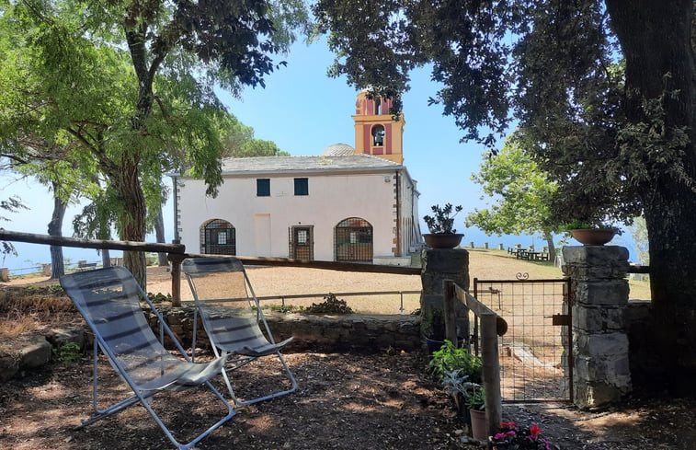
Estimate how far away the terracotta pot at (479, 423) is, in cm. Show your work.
Edge pixels: (477, 410), (481, 441)
True span ~ 18.5 cm
Span in the image = sqrt((481 - 477)**2 + (441 - 410)**2) = 31 px
Focal length ~ 400 px
Distance = focal length * true span / span in the image = 400 * 18.5 / 31 = 238.7 cm
